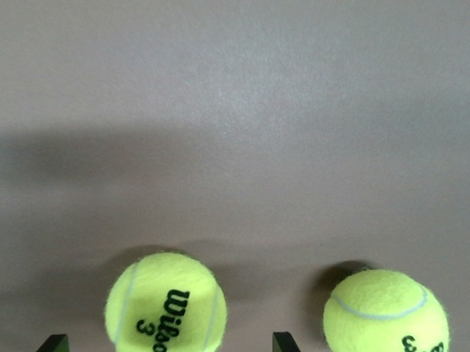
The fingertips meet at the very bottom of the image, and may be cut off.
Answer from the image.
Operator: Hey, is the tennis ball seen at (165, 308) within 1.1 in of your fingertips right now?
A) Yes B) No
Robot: A
